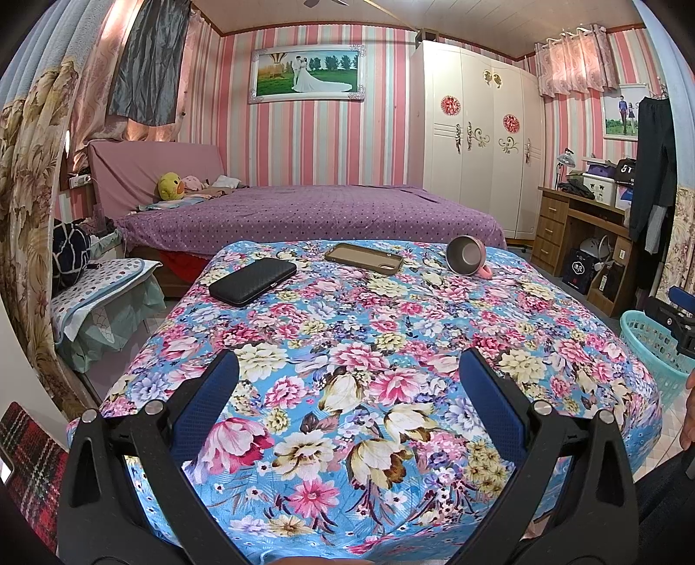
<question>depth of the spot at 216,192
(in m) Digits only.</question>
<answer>1.884</answer>
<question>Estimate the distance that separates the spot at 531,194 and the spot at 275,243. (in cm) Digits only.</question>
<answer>298.2</answer>
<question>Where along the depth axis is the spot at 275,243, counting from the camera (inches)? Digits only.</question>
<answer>24.0</answer>
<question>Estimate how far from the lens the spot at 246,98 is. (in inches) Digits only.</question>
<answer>95.9</answer>
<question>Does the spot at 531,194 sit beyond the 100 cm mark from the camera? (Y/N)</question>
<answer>Y</answer>
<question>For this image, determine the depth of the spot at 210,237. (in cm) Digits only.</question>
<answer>110.4</answer>
